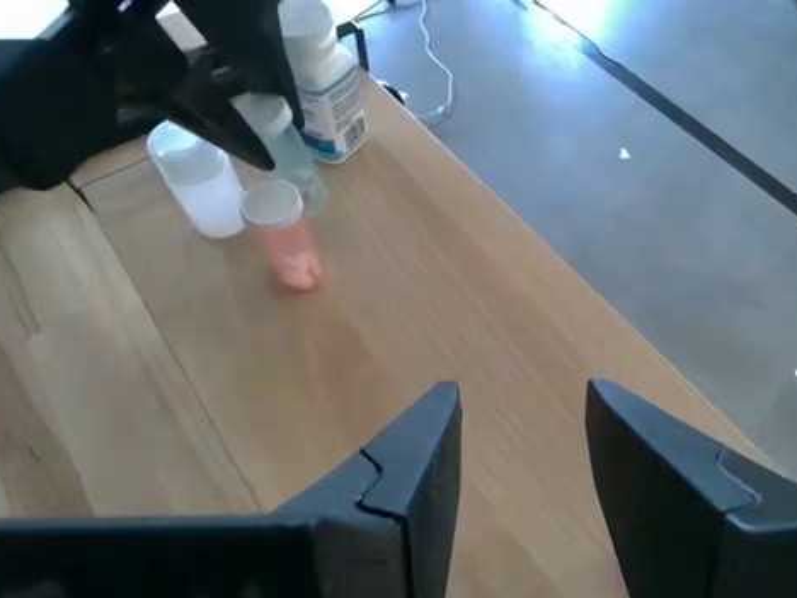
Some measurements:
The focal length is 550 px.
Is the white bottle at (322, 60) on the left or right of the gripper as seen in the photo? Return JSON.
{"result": "left"}
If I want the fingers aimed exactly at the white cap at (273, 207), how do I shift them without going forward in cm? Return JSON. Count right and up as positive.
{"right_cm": -10.5, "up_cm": 1.1}
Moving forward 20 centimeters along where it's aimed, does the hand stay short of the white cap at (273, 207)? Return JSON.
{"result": false}
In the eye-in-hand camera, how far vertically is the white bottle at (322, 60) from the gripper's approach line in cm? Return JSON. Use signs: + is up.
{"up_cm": 7.6}
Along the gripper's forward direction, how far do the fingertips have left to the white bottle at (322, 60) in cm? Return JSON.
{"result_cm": 22.3}
